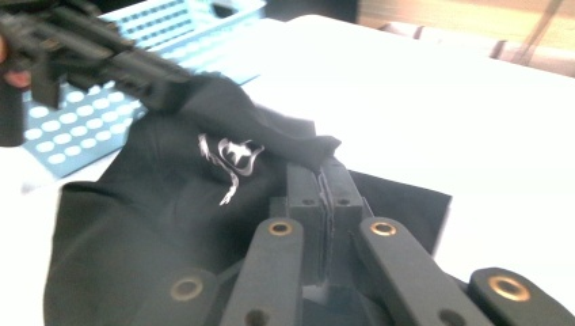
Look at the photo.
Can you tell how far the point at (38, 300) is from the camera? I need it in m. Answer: 0.208 m
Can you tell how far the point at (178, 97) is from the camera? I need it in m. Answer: 0.172 m
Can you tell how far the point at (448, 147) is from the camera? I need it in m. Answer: 0.253 m
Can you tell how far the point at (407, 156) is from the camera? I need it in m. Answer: 0.252 m
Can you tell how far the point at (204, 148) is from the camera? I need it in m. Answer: 0.161 m
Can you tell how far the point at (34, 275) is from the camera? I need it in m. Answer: 0.224 m
